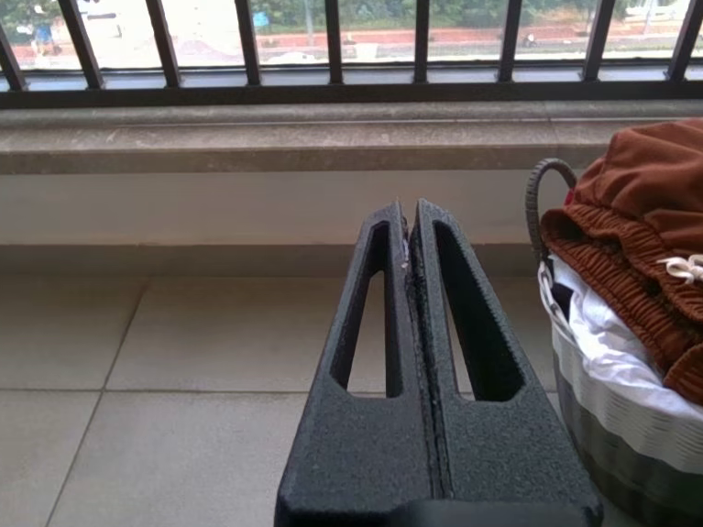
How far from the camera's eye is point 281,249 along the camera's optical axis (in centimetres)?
103.1

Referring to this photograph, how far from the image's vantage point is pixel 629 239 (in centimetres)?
54.3

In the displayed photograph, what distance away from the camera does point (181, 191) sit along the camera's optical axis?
3.098 feet

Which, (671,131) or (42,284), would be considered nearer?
(671,131)

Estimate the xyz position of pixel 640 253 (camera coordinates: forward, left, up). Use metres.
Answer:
(0.536, -0.262, 0.009)

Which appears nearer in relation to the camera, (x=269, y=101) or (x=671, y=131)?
(x=671, y=131)

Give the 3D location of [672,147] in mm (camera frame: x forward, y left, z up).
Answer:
(568, -311, 113)

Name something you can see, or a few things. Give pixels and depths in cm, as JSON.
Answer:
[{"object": "white liner", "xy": [647, 422], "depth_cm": 51.3}]

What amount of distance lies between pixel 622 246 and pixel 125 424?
2.356 ft

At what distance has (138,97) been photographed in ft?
3.015

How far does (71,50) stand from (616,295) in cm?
86.4

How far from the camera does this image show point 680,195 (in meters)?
0.541

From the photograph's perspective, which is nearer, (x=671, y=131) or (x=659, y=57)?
(x=671, y=131)

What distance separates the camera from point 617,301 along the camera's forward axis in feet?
1.742

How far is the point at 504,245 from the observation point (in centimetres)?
99.8

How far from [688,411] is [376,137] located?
559 millimetres

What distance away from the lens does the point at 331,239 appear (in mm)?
1011

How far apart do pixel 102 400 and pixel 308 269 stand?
15.35 inches
